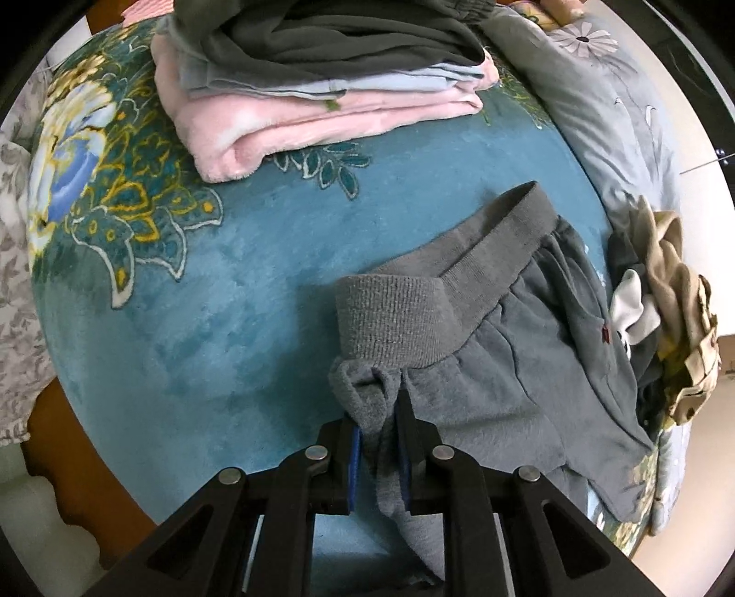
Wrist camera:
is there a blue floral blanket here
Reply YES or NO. YES
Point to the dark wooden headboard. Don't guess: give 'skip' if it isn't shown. skip
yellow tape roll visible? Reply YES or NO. NO
